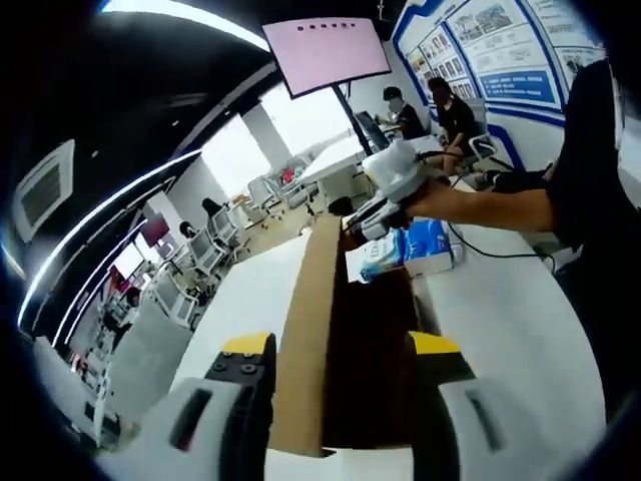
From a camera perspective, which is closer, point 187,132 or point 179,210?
point 187,132

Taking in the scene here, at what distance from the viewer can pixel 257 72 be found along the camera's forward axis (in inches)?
104.15

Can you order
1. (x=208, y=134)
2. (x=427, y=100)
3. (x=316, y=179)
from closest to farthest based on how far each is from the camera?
1. (x=316, y=179)
2. (x=427, y=100)
3. (x=208, y=134)

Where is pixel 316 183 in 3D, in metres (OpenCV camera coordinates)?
(-0.206, -0.697, 2.421)

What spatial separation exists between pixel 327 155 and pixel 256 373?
301.6 centimetres

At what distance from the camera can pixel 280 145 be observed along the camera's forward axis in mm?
3965

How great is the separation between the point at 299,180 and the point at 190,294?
2332mm

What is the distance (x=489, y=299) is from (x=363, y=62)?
978mm

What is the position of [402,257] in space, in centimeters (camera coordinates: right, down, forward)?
(14.4, 2.9, 43.4)

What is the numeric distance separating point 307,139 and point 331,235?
406.8 centimetres

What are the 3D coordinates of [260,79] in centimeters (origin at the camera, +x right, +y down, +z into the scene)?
(-141.7, -314.4, 298.8)

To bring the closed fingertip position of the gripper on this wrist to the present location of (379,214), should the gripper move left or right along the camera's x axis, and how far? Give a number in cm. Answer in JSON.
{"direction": "right", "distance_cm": 6.6}

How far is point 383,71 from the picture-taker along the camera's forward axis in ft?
2.43

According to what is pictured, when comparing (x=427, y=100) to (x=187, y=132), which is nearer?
(x=427, y=100)

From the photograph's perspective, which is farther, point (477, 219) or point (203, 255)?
point (203, 255)

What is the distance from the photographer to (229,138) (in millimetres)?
3943

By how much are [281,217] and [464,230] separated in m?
4.06

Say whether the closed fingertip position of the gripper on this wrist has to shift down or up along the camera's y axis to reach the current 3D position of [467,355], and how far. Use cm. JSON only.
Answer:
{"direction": "down", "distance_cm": 12.5}

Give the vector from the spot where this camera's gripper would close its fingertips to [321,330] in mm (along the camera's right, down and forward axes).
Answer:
(-8, 15, 25)

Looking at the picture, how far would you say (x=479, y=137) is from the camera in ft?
4.35

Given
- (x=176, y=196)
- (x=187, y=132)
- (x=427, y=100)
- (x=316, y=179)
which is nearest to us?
(x=316, y=179)

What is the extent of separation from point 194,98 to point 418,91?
383.3 cm

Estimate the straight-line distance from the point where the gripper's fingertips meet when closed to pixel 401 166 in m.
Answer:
0.21

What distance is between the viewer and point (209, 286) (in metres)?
2.75

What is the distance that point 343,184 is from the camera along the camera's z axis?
8.367ft

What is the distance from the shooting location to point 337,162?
6.792ft

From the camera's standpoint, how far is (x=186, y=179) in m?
4.47
